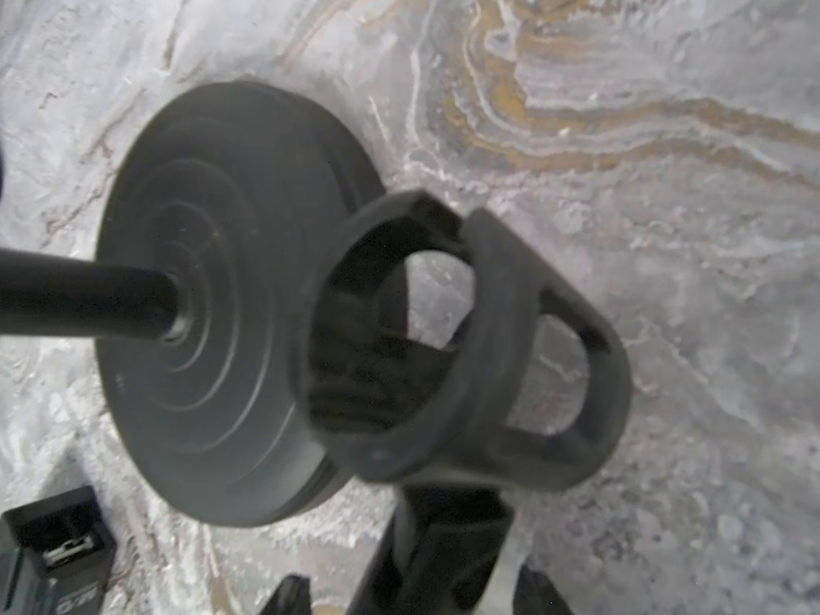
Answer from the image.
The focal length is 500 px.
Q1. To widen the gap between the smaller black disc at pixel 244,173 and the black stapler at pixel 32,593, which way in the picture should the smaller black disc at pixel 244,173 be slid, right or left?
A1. right

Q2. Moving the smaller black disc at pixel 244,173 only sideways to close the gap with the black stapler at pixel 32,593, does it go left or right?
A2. left

